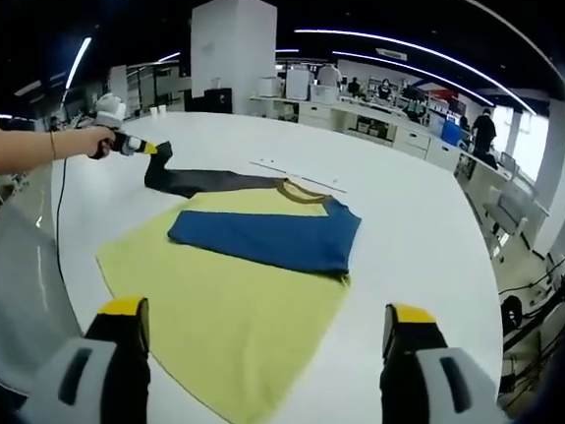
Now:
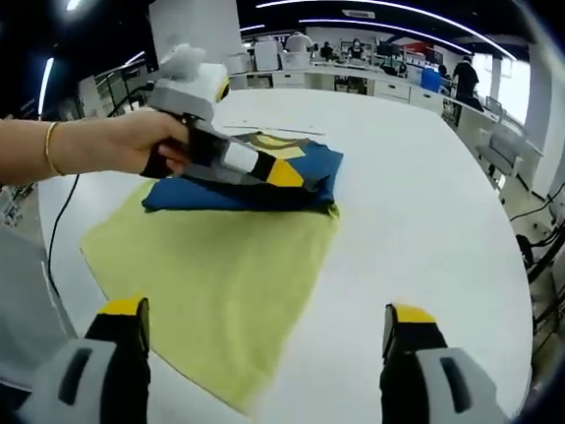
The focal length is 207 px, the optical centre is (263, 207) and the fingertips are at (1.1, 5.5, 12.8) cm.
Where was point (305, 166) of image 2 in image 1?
[326, 228]
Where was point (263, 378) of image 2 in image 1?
[271, 412]
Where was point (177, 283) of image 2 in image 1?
[196, 319]
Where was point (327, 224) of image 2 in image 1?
[339, 292]
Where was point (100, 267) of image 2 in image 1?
[117, 284]
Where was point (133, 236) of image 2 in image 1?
[152, 260]
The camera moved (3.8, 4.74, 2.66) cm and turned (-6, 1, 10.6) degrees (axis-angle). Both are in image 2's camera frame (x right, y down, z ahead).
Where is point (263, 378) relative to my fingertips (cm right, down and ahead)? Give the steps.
Match in image 1: (271, 412)
Lens distortion: too large to triangulate
Depth by eye ≈ 12.5 cm
Right of the camera ≈ 0.0 cm
Down from the camera ≈ 13.8 cm
From the fingertips = (right, down, depth) − fingertips = (0.0, 13.8, 12.5) − (1.1, 5.5, 12.8) = (-1.1, 8.3, -0.3) cm
Between the fingers? no
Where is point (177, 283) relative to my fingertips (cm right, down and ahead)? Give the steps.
Match in image 1: (196, 319)
Lens distortion: too large to triangulate
Depth by eye ≈ 20.2 cm
Right of the camera ≈ -9.5 cm
Down from the camera ≈ 8.4 cm
From the fingertips = (right, down, depth) − fingertips = (-9.5, 8.4, 20.2) − (1.1, 5.5, 12.8) = (-10.6, 2.9, 7.4) cm
Between the fingers? no
